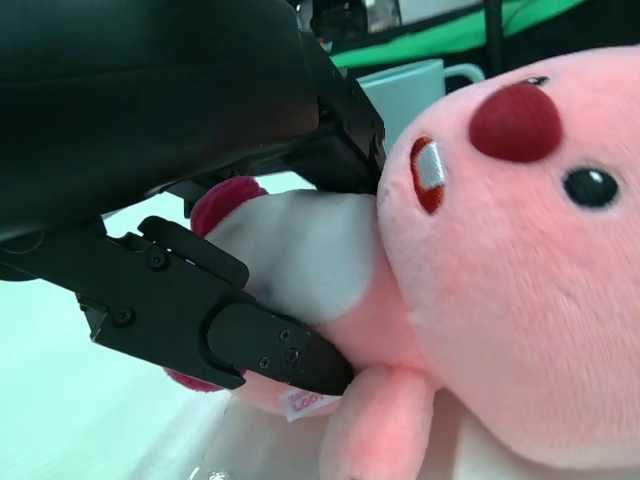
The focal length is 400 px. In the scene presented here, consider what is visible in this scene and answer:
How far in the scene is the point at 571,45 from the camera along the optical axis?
567mm

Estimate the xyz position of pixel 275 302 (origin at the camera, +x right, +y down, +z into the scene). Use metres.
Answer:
(-0.014, 0.017, 0.110)

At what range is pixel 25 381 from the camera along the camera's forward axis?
214 mm

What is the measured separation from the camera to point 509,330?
3.25 inches

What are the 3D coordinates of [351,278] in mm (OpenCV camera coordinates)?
(7, 10, 104)

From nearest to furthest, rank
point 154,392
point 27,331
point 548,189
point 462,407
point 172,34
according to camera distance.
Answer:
point 172,34 < point 548,189 < point 462,407 < point 154,392 < point 27,331

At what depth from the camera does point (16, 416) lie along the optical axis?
18.8cm

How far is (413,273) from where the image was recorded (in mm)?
98

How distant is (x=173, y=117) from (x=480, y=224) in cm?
6.5

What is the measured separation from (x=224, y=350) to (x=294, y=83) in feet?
0.203

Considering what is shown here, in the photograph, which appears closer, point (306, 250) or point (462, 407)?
point (306, 250)

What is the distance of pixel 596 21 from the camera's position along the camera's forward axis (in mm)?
543

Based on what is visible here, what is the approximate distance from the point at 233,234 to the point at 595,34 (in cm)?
65.4

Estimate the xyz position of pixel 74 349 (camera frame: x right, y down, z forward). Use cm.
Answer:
(-15.0, 6.5, 23.4)

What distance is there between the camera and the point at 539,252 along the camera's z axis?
0.079 meters

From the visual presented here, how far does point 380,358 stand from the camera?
105mm

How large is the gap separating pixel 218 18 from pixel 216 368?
7.4 centimetres

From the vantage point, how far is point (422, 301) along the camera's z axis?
9.7cm

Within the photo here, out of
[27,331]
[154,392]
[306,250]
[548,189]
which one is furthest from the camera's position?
[27,331]

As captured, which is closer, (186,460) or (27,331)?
(186,460)

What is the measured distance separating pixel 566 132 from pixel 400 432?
0.077m

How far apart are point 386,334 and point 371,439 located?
0.083 feet

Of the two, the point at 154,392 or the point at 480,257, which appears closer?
the point at 480,257
